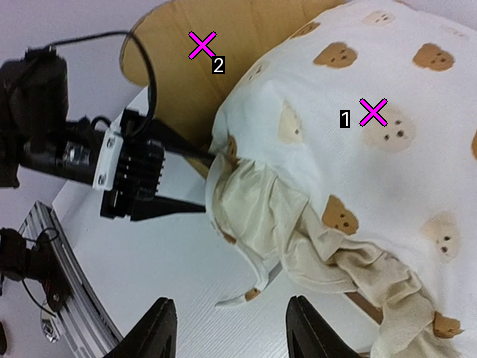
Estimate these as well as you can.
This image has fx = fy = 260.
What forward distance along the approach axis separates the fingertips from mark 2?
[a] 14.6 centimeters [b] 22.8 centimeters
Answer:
b
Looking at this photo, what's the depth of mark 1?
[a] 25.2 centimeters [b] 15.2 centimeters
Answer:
b
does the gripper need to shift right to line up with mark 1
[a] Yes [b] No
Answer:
a
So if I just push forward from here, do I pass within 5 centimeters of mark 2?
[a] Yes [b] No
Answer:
b
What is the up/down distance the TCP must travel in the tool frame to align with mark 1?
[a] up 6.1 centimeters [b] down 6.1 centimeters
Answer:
a
